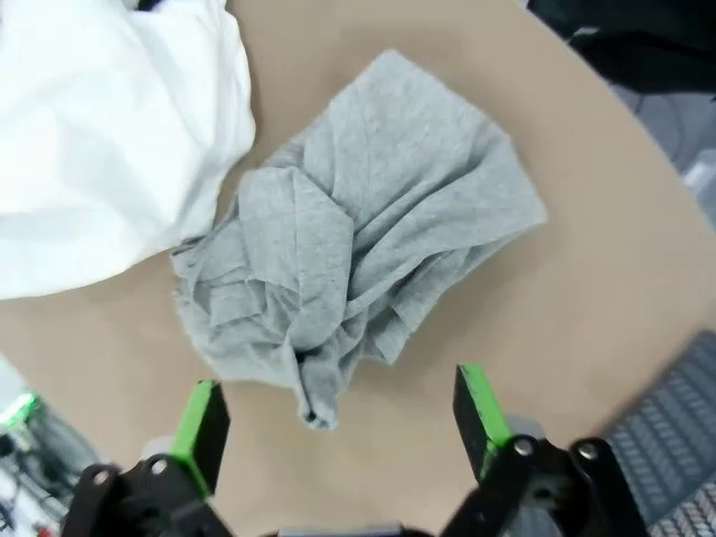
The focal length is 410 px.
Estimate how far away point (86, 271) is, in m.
0.21
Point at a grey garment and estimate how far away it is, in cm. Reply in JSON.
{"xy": [344, 237], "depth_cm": 22.6}
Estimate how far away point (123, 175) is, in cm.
17.7
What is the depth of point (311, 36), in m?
0.24
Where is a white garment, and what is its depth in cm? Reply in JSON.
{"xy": [128, 120], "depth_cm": 16.8}
